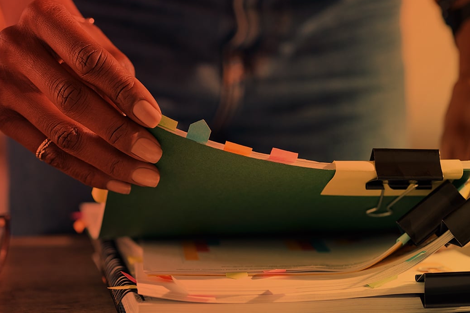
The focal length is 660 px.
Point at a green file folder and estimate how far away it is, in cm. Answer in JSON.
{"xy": [237, 199], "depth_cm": 45.9}
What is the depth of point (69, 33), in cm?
40.6
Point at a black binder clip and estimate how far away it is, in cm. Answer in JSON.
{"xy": [402, 173], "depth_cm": 41.2}
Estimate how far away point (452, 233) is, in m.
0.389
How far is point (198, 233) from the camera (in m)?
0.521
